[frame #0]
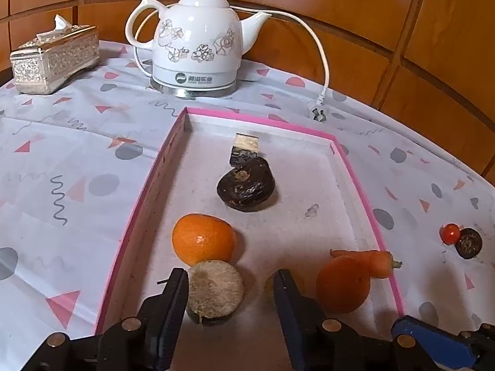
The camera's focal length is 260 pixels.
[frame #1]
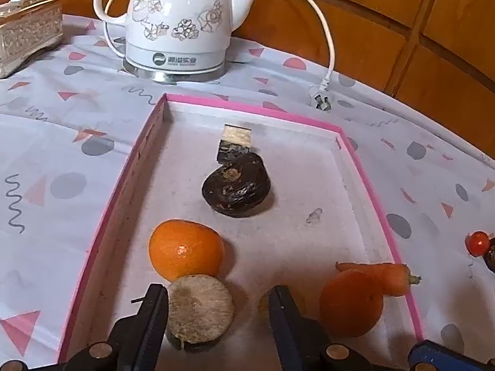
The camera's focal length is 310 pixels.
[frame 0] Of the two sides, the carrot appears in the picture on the right.
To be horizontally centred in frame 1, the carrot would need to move left.
